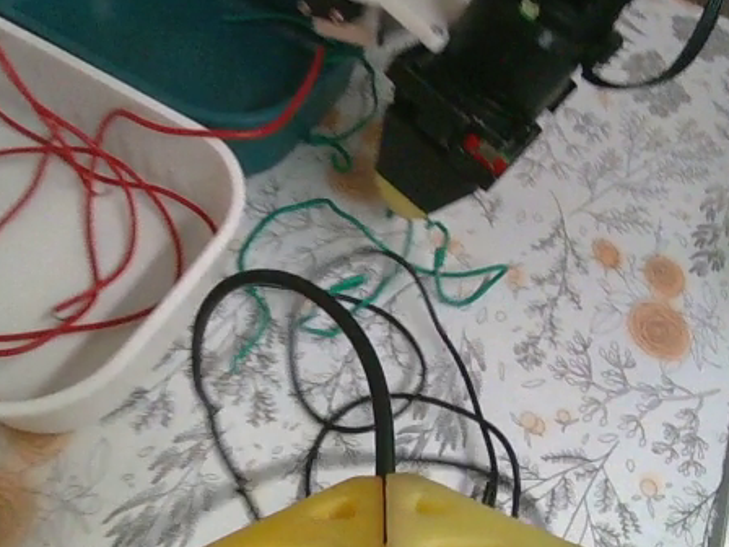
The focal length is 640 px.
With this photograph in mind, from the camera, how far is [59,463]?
0.29m

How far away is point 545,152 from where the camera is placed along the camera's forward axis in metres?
0.43

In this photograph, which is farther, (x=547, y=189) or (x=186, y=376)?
(x=547, y=189)

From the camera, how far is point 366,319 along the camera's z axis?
0.34m

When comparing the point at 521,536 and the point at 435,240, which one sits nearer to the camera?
the point at 521,536

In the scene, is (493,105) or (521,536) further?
(493,105)

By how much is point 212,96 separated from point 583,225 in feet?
0.82

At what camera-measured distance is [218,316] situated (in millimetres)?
333

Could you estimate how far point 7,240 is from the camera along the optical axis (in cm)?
33.4

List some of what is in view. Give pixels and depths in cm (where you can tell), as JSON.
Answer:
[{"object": "red cable", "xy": [90, 228]}, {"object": "white tray", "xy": [226, 186], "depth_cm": 30.8}, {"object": "table", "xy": [630, 212], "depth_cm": 41.5}, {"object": "black cable", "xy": [384, 432]}]

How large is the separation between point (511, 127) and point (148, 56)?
0.27 metres

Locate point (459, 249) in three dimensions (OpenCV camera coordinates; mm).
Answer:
(57, -14, 379)

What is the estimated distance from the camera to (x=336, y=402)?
320mm

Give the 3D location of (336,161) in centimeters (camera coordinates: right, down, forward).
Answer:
(-1.8, -7.0, 39.8)

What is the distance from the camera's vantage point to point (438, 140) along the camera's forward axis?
0.27 m

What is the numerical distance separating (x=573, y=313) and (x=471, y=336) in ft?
0.22

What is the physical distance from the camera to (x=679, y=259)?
1.317ft

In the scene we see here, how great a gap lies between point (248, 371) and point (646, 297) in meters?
0.24
